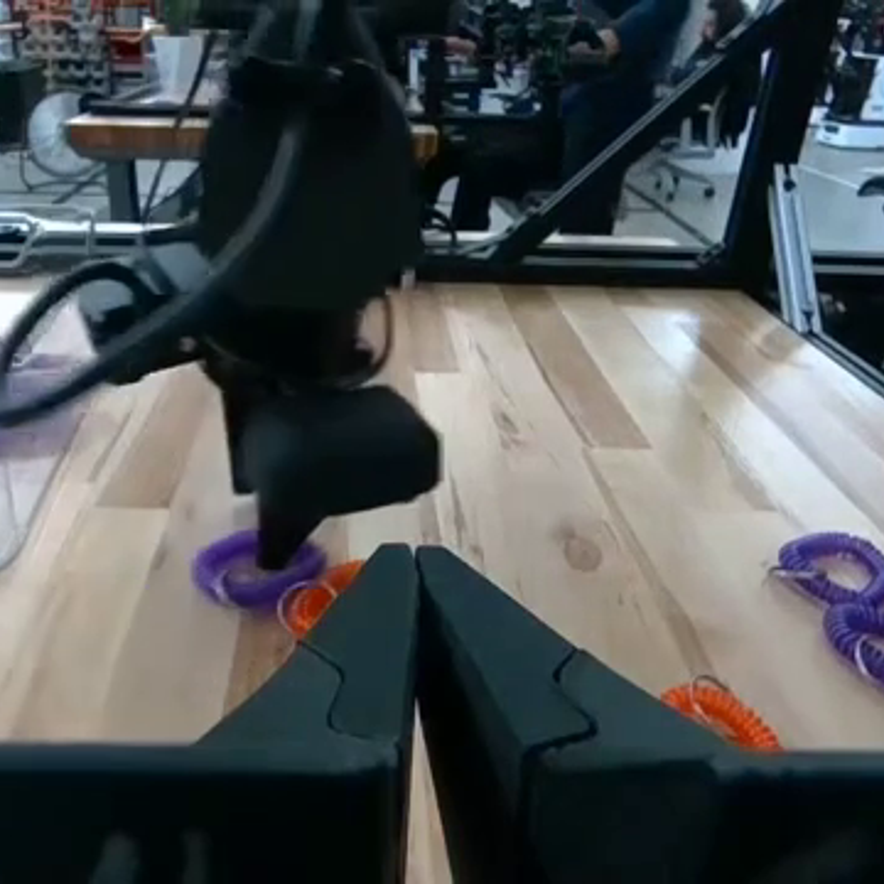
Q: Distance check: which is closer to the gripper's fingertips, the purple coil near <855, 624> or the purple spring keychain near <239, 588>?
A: purple spring keychain
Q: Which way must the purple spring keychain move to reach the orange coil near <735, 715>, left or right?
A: right
